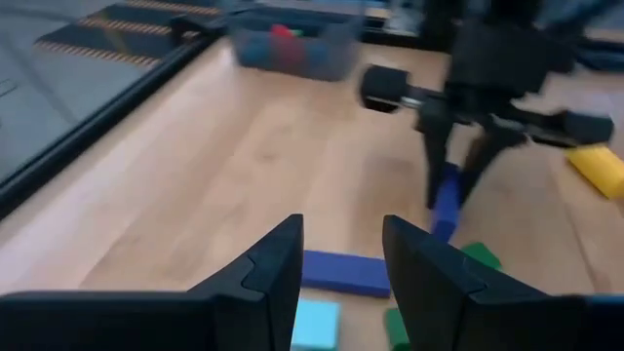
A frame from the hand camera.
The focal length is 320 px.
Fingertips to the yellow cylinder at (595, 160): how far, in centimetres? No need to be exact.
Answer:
Looks like 33cm.
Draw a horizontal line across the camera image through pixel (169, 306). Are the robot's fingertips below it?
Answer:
No.
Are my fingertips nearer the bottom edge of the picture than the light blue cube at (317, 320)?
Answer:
No.
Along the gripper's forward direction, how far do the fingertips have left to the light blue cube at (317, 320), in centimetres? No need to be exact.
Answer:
I'd say 6cm.
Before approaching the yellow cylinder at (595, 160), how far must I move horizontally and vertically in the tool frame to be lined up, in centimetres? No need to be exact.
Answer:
Move the gripper 26cm right and 3cm down.
